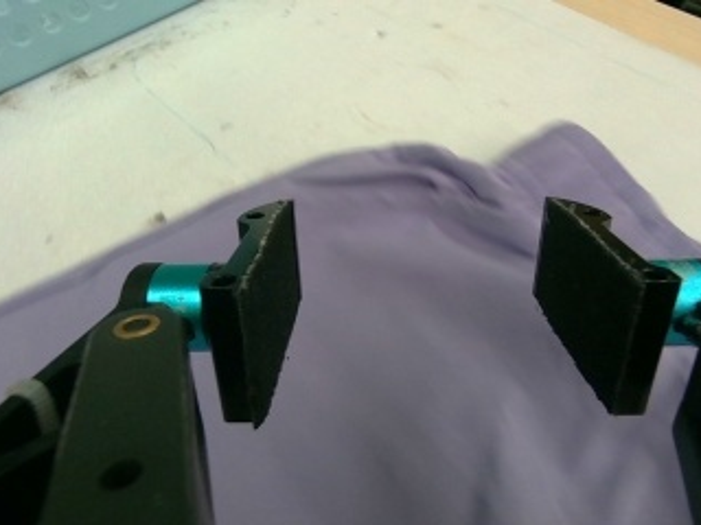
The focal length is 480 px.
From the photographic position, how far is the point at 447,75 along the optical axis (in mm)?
238

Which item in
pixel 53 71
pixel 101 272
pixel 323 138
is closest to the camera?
pixel 101 272

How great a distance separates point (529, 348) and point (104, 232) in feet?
0.562

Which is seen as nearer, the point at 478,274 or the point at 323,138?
the point at 478,274

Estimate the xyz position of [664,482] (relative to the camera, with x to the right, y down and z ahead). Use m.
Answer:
(0.092, 0.064, 0.133)

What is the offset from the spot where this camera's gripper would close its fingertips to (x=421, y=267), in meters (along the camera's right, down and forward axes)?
(0.011, -0.004, 0.067)

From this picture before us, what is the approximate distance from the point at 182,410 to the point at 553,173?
18.4cm

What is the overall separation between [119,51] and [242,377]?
25.8 cm

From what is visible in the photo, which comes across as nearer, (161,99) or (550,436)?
(550,436)

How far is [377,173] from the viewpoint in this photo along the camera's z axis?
205 millimetres

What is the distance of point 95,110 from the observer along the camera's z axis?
0.797 feet

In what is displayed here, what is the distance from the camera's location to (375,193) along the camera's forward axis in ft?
0.655

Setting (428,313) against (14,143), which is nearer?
(428,313)

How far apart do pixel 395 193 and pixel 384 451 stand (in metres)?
0.102

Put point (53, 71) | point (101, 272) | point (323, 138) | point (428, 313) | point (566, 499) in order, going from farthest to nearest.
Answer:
point (53, 71), point (323, 138), point (101, 272), point (428, 313), point (566, 499)

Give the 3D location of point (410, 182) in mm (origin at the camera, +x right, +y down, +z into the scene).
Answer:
(26, -34, 201)

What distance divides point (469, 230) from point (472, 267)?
1.7cm

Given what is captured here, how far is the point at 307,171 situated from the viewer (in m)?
0.210

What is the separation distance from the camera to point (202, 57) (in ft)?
0.856

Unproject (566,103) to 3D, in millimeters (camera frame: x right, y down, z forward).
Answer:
(103, -76, 221)

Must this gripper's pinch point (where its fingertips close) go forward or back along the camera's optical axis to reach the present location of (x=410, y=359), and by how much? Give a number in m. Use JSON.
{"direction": "forward", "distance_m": 0.048}

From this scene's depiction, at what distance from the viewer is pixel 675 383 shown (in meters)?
0.146

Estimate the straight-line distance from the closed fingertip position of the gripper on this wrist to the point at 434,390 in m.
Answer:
0.056

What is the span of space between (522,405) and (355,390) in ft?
0.175

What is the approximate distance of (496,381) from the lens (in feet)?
0.502

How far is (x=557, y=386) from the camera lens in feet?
0.494

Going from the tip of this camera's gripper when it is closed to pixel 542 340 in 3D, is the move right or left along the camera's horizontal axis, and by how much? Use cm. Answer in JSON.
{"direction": "right", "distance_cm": 5.0}
